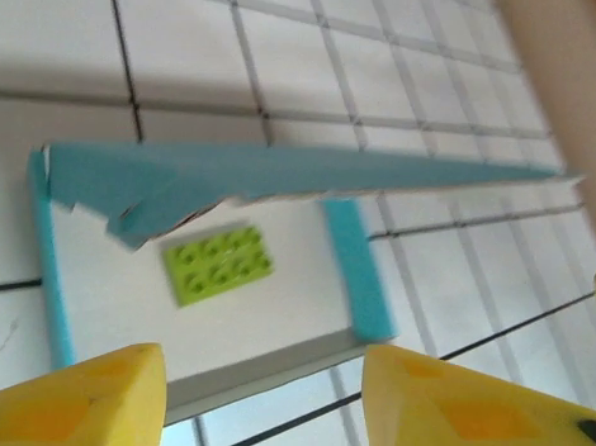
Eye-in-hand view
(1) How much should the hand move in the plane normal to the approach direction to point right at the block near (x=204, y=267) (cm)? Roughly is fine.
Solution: 3 cm left and 9 cm down
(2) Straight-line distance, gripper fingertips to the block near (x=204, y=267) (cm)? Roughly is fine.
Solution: approximately 19 cm
